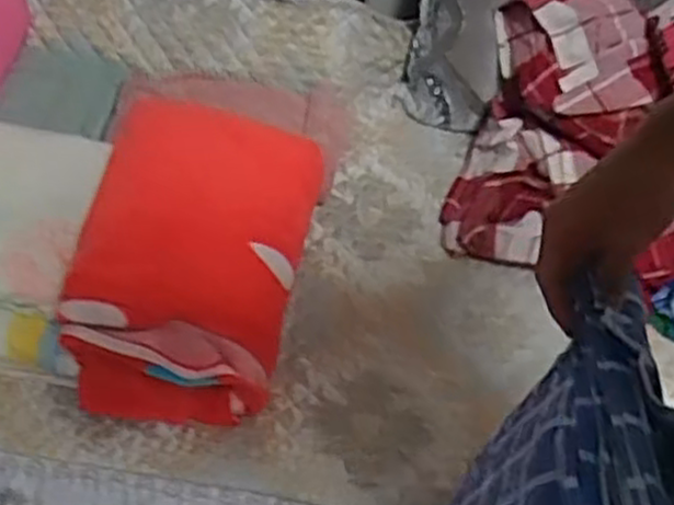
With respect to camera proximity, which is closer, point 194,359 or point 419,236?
point 194,359

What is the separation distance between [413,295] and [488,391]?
16.4cm

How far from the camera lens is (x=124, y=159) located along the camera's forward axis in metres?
0.96

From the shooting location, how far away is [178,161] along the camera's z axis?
992 millimetres

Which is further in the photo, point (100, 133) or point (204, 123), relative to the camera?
point (100, 133)

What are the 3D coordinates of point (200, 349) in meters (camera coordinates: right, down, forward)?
(-0.153, 0.109, 0.932)

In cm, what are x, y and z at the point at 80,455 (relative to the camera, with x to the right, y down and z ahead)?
(-30.3, 24.0, 97.3)

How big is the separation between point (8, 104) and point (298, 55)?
437 millimetres

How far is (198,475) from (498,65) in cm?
70.0

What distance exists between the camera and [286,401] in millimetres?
1041

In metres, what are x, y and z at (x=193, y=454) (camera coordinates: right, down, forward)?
(-0.170, 0.240, 0.988)

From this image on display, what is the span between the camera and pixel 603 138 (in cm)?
116.0

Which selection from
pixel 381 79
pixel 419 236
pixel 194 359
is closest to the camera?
pixel 194 359

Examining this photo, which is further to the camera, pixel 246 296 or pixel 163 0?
pixel 163 0

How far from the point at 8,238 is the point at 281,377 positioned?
37.9cm

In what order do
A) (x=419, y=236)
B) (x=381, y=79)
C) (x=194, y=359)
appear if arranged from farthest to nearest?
(x=381, y=79) > (x=419, y=236) > (x=194, y=359)

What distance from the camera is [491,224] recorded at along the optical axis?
1.20 meters

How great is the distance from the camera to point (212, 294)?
96.9 cm

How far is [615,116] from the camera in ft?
3.79

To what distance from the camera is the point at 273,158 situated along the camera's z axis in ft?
3.57

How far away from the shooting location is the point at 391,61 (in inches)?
52.89

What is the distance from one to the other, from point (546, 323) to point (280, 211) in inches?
14.87

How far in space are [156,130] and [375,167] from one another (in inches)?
15.54
